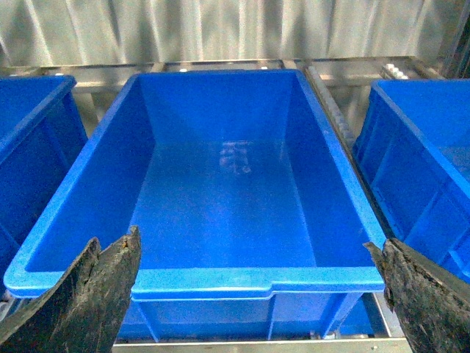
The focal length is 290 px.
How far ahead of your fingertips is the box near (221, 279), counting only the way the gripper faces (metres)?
~0.098 metres.
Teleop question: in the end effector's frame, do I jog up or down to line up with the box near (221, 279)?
Down.
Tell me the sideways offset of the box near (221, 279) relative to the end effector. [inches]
Left 0.8 inches.
